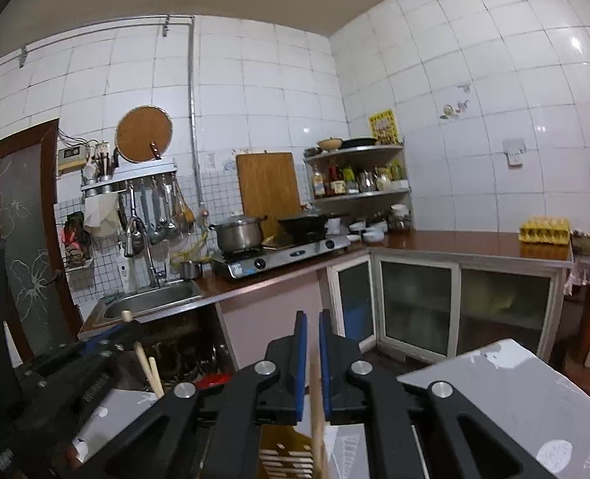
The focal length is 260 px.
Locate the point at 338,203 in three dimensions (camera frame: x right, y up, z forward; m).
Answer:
(0.337, 0.279, 1.999)

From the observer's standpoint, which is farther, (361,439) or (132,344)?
(361,439)

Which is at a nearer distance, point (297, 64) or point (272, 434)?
point (272, 434)

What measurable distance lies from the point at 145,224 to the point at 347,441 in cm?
139.3

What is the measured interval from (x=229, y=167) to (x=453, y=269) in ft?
4.633

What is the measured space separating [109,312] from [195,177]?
3.023 ft

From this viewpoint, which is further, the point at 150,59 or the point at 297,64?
the point at 297,64

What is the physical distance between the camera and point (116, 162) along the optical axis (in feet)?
3.907

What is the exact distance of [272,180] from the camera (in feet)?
5.727

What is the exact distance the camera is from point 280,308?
3.993ft

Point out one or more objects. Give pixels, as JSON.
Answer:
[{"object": "blurred chopstick", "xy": [317, 398]}]

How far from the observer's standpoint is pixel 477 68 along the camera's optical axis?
1.061 meters

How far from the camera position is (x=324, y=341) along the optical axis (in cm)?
9.4

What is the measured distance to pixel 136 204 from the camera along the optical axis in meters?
1.261

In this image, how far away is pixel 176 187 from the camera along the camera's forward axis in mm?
1387

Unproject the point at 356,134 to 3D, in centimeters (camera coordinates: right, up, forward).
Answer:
(51.8, 90.9, 208.5)

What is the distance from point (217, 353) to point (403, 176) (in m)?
1.702

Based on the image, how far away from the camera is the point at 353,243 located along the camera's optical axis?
162.7 cm
